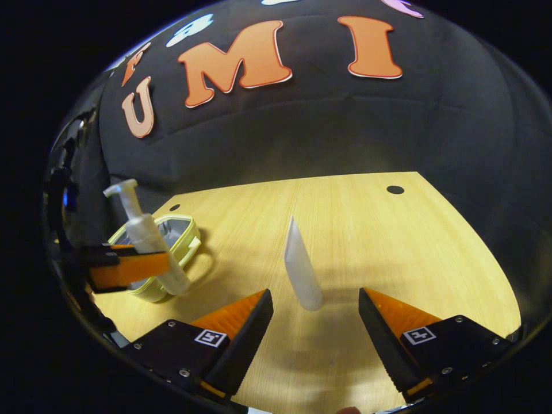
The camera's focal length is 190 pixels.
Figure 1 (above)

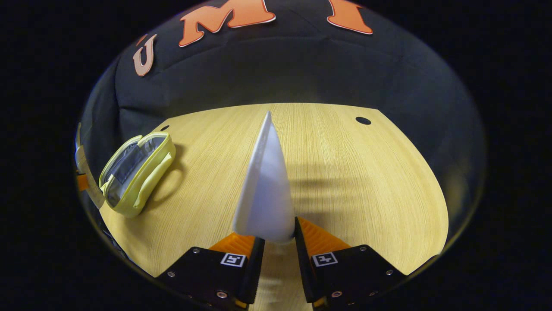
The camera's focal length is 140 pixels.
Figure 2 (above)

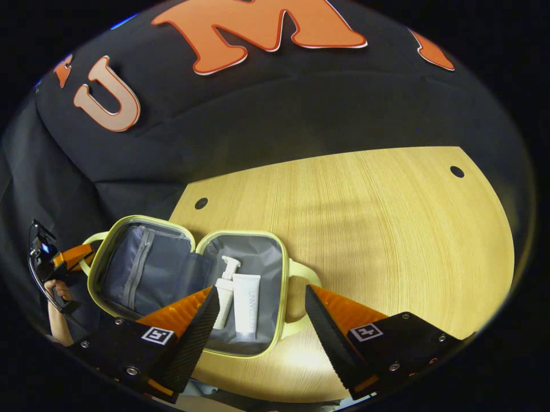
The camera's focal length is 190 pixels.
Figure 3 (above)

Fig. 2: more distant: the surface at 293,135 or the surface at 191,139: surface at 191,139
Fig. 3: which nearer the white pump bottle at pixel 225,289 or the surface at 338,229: white pump bottle at pixel 225,289
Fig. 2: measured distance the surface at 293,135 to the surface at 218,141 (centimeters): 21.9
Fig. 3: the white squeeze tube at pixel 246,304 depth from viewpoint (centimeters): 30.5
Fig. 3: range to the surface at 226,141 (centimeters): 51.9
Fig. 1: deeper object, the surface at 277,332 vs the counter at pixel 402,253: counter at pixel 402,253
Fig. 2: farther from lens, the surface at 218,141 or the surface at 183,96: surface at 183,96
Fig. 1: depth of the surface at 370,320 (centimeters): 9.4
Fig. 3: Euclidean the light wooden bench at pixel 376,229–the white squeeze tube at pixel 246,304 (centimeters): 33.6
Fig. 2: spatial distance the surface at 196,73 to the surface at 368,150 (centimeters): 69.0
